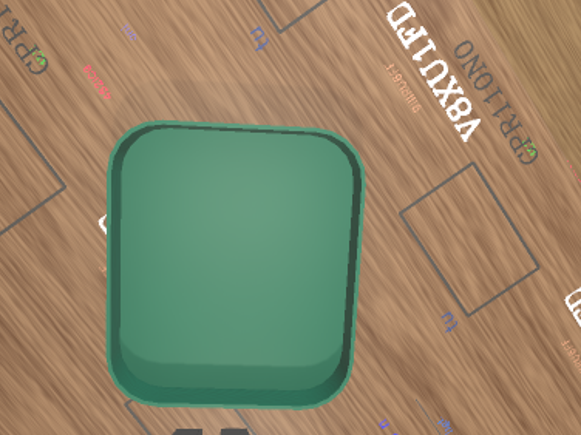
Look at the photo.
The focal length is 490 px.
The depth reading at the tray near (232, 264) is 25.1 cm.
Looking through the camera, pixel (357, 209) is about 24.0 cm away.
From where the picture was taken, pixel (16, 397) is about 24.9 cm away.
